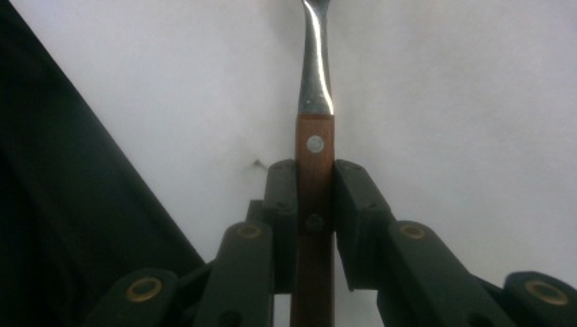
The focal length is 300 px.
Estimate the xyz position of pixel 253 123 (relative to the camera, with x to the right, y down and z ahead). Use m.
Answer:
(-0.016, -0.018, 0.135)

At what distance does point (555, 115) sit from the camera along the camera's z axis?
131 mm

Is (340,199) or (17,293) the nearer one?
(340,199)

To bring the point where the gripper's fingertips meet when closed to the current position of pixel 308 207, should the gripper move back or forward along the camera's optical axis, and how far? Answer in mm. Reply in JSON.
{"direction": "back", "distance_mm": 24}

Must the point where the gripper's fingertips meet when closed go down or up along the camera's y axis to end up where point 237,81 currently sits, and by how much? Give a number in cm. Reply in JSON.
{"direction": "up", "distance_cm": 4.5}

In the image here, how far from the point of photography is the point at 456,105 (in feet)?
0.43

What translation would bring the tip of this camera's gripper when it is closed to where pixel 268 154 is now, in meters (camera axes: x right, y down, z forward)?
(-0.018, -0.011, 0.022)

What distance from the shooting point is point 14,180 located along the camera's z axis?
0.15 metres

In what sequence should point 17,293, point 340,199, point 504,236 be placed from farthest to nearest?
point 17,293 > point 504,236 > point 340,199

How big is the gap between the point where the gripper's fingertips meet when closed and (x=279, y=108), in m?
0.04

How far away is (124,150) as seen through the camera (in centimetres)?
13.7

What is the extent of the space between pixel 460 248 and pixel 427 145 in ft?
0.16

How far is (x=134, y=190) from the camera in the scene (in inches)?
5.44

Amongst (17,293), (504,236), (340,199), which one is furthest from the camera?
(17,293)

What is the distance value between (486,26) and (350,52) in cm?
6.3

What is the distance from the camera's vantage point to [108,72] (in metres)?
0.14

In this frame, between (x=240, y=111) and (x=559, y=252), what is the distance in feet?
0.51

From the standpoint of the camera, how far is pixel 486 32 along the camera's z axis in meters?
0.13

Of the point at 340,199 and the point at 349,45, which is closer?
the point at 340,199

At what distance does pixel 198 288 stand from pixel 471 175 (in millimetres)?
124

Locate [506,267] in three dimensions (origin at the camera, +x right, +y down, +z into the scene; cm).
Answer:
(9.6, 4.6, 12.9)

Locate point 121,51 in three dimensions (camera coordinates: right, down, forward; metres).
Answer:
(-0.078, -0.053, 0.138)

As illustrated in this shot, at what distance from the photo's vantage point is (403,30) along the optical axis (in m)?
0.14

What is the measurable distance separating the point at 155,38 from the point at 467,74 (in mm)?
144

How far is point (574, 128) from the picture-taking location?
0.13 meters
